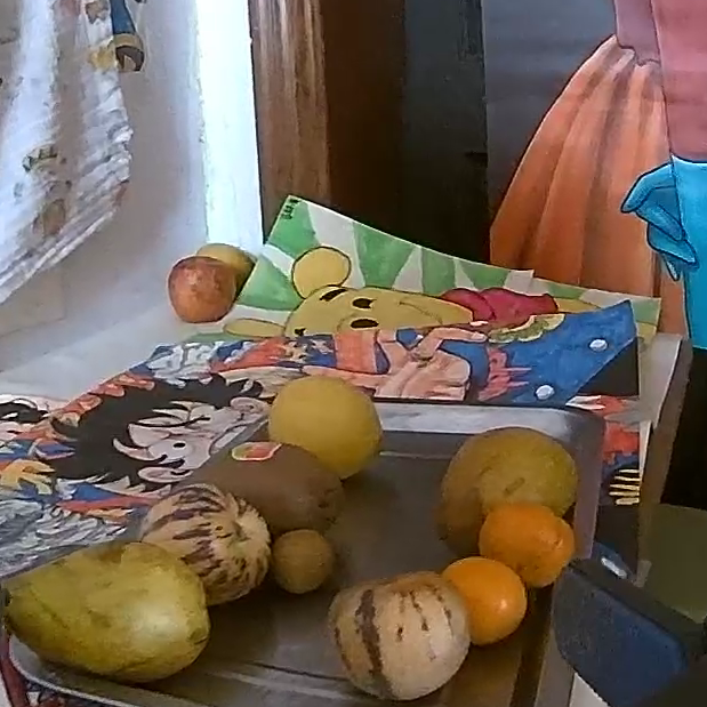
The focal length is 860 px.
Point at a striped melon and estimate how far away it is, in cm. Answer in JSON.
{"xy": [403, 633], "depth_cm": 25.9}
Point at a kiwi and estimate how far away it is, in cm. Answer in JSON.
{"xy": [276, 479], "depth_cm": 36.7}
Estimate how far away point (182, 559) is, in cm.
31.9
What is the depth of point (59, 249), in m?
0.68
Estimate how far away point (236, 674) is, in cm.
30.1
